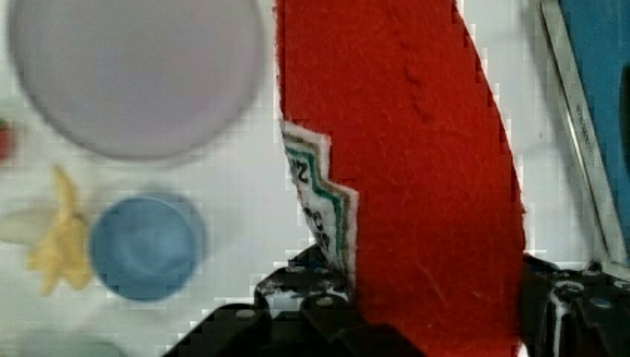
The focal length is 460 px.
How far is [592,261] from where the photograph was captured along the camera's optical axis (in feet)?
1.487

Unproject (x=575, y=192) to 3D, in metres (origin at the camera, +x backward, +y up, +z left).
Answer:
(-0.459, -0.019, -0.253)

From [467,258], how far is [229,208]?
0.361 meters

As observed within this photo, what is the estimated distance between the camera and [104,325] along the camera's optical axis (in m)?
0.448

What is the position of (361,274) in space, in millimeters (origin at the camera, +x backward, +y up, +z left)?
(-117, -26, -10)

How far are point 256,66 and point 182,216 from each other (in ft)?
0.543

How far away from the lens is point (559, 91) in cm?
46.6

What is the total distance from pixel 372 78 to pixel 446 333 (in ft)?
0.228

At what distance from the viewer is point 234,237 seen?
45.4 cm

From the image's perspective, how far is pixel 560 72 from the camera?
466mm

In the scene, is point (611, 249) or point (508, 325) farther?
point (611, 249)

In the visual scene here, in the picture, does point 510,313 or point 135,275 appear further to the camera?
point 135,275

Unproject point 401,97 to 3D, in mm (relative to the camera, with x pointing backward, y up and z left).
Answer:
(-113, 19, -20)

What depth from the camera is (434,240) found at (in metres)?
0.117

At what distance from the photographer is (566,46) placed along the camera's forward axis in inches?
18.44

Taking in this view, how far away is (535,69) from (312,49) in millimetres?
420

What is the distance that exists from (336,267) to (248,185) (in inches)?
13.61

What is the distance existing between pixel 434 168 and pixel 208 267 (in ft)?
1.236

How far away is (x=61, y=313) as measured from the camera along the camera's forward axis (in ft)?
1.471

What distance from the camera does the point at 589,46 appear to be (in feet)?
1.484

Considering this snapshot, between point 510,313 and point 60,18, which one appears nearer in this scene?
point 510,313
